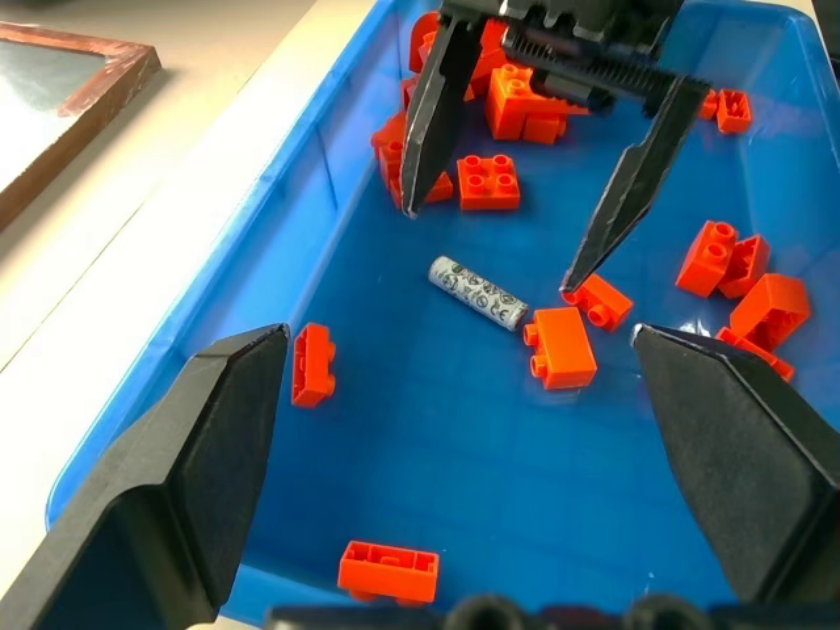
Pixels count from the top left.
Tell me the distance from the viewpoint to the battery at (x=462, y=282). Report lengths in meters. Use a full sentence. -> Relative to the camera, the battery at (x=462, y=282) sits at a depth of 0.224 m.
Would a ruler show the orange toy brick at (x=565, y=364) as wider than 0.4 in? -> Yes.
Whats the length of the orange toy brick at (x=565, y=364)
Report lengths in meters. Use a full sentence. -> Tip to tip, the orange toy brick at (x=565, y=364) measures about 0.032 m.
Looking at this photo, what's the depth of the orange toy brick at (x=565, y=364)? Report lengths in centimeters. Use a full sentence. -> The z-distance from the camera to the orange toy brick at (x=565, y=364) is 19.6 cm.
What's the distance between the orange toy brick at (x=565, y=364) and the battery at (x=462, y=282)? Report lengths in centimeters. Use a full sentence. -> The actual distance between the orange toy brick at (x=565, y=364) and the battery at (x=462, y=282) is close to 5.6 cm.
